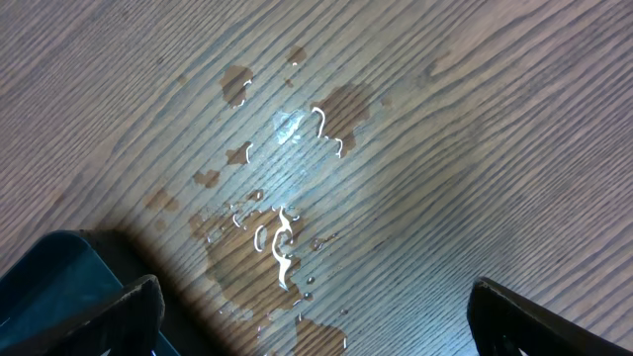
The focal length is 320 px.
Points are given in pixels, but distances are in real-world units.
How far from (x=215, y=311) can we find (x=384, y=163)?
0.164 metres

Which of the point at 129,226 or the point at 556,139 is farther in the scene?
the point at 129,226

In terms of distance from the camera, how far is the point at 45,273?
0.233m

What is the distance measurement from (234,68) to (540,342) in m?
0.229

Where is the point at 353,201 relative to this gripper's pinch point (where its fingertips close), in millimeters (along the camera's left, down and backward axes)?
(-28, -17, -132)

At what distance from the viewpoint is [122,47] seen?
243 millimetres

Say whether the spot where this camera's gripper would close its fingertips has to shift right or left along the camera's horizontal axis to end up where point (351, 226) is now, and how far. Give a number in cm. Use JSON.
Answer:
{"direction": "right", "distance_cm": 2.7}

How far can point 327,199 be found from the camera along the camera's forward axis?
8.98 inches

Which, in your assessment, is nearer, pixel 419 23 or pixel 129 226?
pixel 419 23

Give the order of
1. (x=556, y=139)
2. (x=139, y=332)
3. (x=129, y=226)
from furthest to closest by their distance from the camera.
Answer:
(x=129, y=226) → (x=556, y=139) → (x=139, y=332)

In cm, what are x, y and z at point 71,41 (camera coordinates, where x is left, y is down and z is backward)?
(18.8, -10.6, -24.7)

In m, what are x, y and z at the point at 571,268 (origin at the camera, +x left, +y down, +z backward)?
(-0.173, 0.062, -0.213)

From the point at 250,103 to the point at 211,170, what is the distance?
0.188 ft

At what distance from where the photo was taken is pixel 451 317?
0.220 meters

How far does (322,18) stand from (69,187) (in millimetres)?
232

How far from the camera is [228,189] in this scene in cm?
23.5

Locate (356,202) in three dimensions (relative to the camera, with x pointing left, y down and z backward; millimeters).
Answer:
(-30, 18, -226)

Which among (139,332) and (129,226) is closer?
(139,332)

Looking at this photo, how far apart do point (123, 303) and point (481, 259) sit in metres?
0.216

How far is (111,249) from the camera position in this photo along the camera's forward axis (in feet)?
0.704

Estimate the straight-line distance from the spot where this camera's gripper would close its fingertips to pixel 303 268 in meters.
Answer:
0.139

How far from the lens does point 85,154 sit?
0.808 ft

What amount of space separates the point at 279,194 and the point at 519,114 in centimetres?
17.4

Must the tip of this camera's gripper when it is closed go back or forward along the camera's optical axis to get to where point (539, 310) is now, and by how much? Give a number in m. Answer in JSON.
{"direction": "back", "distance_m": 0.024}

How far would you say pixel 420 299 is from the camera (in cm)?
22.2

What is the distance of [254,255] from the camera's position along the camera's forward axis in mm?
234

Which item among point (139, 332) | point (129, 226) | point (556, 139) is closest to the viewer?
point (139, 332)
